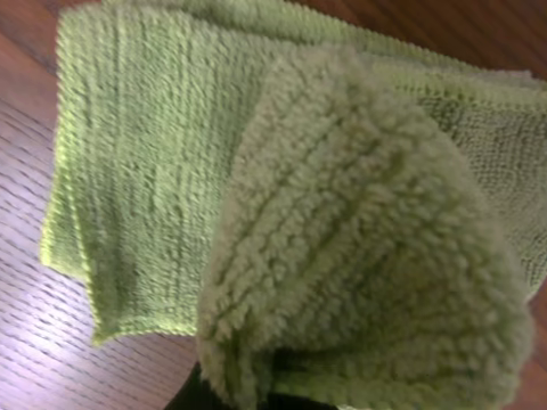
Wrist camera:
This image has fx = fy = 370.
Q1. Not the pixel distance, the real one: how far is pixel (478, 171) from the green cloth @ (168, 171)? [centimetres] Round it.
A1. The straight-line distance between pixel (478, 171) and the green cloth @ (168, 171) is 10 cm.

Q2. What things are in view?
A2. Green cloths, a wooden surface, dark gripper tips

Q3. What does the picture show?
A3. A close-up of a bunched light green cloth held up by dark gripper tips above more folded green cloth on a brown wooden surface.

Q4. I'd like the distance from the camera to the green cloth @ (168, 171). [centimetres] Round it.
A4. The range from the camera to the green cloth @ (168, 171) is 12 cm.

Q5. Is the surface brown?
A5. Yes, it's brown.

